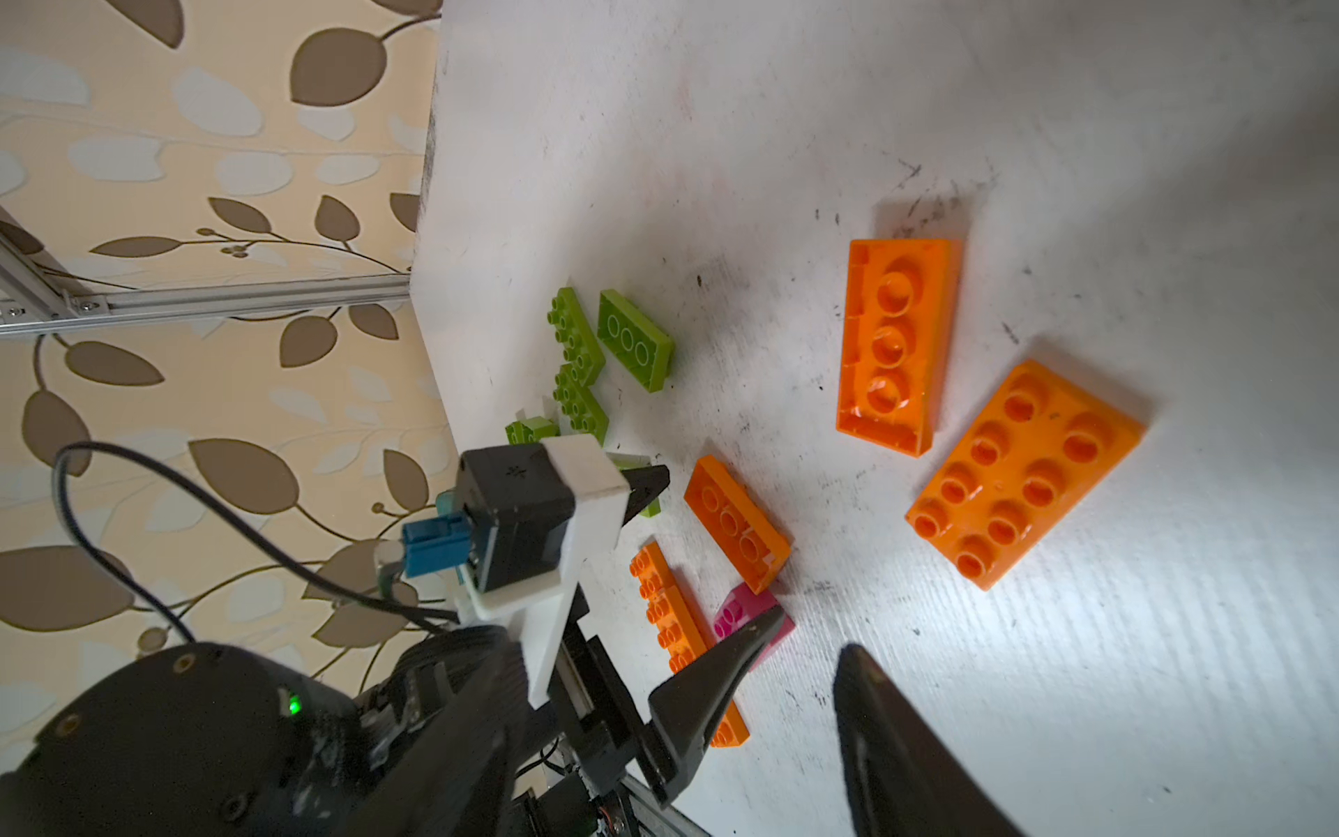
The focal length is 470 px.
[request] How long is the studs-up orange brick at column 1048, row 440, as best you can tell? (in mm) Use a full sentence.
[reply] Physically, the studs-up orange brick at column 1048, row 440 is about 61 millimetres in length.
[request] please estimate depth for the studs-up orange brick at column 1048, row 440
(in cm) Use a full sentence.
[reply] From where the picture was taken, the studs-up orange brick at column 1048, row 440 is about 12.7 centimetres away.
